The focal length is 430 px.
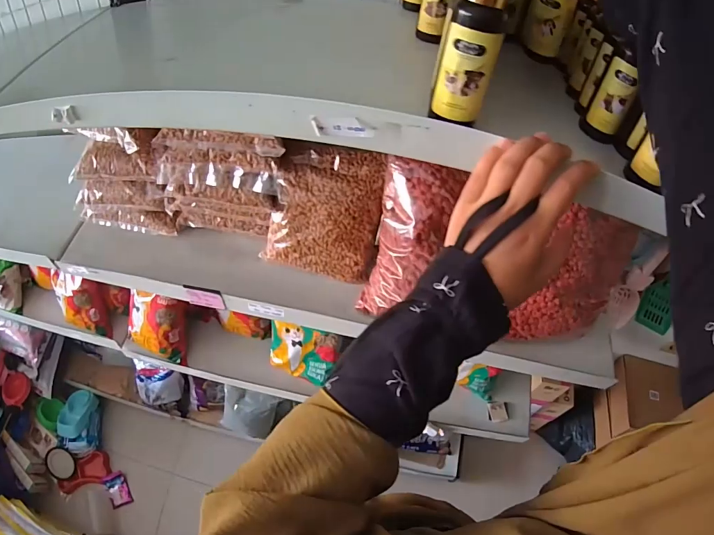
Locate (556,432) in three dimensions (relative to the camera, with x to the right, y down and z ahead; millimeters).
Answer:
(694, 554, 1294)

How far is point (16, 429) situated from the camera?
97.0cm

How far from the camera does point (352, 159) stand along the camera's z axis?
0.517 m

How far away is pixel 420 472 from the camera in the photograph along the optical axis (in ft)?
3.914

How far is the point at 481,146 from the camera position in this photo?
0.293m

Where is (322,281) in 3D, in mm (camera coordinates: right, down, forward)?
(-46, 18, 568)

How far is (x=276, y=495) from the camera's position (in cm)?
25.4

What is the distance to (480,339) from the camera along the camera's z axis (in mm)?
286

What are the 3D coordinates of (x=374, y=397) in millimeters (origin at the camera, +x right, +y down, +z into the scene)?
(12, 89, 287)

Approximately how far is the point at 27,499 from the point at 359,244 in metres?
1.363

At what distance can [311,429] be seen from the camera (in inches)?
11.09

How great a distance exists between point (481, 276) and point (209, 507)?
0.843 ft

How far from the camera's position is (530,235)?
10.91 inches

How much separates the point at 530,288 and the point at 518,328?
24.1 cm

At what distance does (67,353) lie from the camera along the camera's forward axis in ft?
4.070
